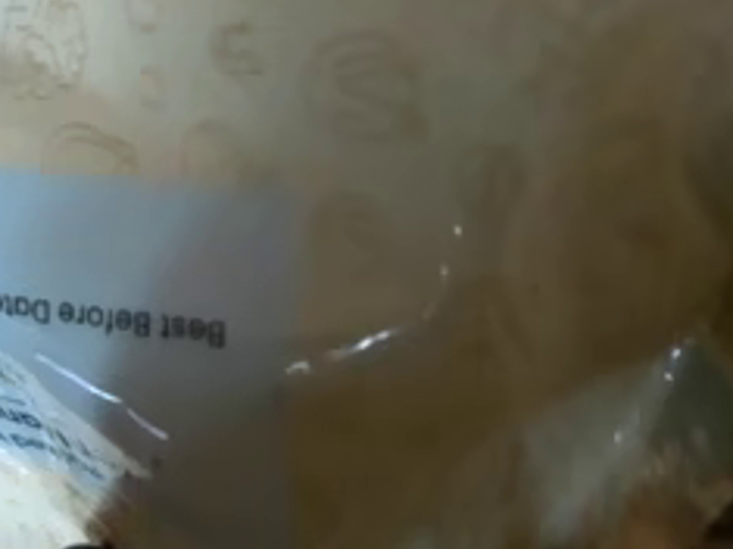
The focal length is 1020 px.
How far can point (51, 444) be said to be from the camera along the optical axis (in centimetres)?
8.6

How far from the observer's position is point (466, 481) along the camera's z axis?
76 mm

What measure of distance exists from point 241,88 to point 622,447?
38mm

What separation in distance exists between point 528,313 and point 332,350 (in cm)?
1.4

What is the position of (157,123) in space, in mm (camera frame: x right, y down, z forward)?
(-14, -10, 69)

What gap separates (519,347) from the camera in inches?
2.80

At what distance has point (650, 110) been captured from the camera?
0.066 meters

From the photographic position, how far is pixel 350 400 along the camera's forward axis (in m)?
0.073

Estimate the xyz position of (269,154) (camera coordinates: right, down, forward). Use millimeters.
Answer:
(-7, -8, 68)

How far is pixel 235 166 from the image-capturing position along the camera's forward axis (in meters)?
0.068

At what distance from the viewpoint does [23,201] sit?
0.072m

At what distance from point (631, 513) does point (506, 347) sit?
0.058 ft

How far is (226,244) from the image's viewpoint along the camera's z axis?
0.069 m

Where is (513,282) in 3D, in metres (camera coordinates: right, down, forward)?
(0.010, 0.000, 0.069)

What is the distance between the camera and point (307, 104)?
2.64 inches

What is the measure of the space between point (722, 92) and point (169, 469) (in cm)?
4.9

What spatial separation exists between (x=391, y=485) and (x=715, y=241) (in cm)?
2.9
